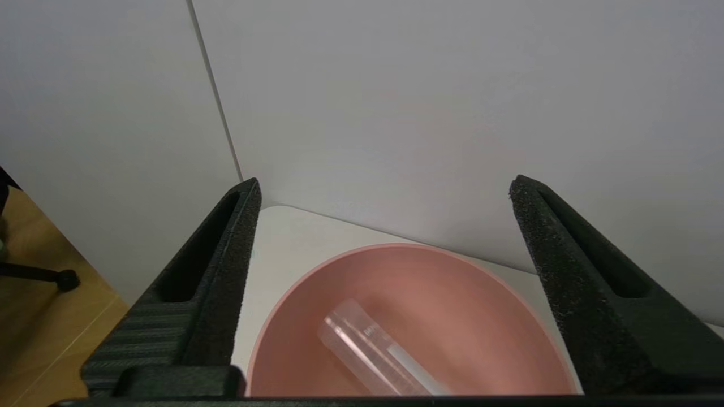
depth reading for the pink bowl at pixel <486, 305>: 8.3 inches
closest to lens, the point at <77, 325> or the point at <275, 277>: the point at <275, 277>
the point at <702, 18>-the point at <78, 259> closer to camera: the point at <702, 18>
